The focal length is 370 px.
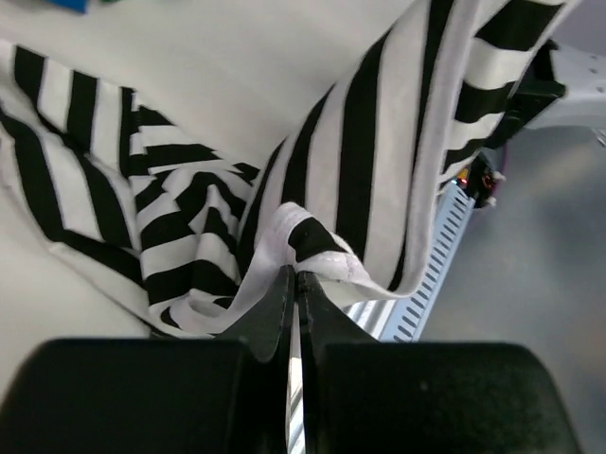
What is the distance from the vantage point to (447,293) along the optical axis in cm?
39.9

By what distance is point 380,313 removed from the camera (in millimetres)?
361

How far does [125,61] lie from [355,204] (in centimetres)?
27.8

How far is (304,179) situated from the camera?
0.654ft

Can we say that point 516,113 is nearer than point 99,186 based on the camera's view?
No

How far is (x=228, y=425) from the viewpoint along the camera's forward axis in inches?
1.25

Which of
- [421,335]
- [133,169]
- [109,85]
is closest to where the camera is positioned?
[133,169]

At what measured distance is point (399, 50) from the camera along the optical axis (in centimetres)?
16.7

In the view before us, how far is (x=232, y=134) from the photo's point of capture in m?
0.35

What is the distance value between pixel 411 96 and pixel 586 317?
472 millimetres

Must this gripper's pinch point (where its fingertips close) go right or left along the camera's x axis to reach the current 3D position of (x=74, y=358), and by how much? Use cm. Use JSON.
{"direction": "left", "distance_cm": 1.9}

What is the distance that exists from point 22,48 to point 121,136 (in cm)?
10.3

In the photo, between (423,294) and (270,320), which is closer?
(270,320)

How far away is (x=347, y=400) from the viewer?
0.104 feet

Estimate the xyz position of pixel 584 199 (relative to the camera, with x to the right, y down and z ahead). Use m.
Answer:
(0.415, -0.047, 0.541)

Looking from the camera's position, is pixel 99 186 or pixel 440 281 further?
pixel 440 281

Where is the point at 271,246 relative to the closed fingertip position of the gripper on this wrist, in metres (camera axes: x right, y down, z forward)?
(-0.012, -0.013, 0.005)

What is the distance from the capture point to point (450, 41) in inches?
6.16

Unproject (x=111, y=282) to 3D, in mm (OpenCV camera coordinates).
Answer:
(-145, 39, 275)

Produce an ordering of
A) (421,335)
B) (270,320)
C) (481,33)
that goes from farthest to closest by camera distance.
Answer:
(421,335) > (481,33) > (270,320)

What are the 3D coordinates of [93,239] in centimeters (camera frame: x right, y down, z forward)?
(-15.2, 0.7, 26.4)

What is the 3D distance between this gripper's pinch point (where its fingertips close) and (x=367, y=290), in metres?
0.03

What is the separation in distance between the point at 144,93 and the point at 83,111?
0.06 metres

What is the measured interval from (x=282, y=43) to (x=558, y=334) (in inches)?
18.65

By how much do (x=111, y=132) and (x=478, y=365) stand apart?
1.123ft

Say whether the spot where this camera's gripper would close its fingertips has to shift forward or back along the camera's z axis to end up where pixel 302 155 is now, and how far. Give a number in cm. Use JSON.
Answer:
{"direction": "forward", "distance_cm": 5.2}

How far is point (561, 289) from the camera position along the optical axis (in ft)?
1.54
